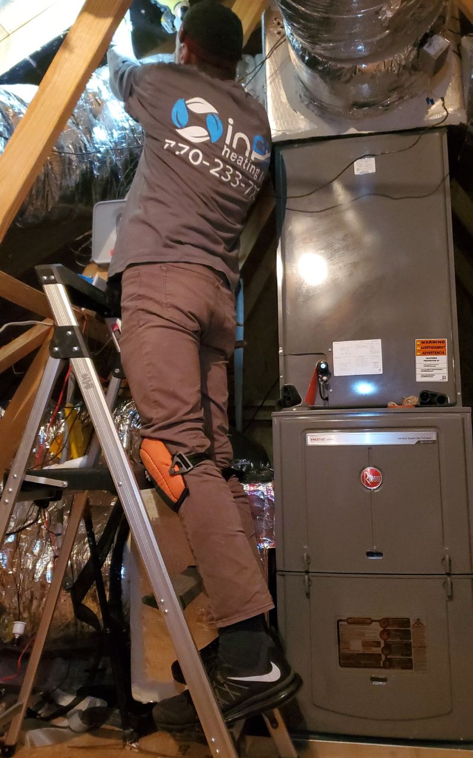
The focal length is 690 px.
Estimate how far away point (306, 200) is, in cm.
227.7
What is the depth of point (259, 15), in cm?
237.7
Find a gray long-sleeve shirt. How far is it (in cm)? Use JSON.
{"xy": [188, 165], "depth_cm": 182.9}
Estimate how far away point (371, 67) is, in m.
2.114
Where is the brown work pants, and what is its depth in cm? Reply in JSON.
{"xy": [194, 417], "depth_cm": 164.7}
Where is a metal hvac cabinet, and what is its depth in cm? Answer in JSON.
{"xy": [367, 268], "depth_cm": 219.6}
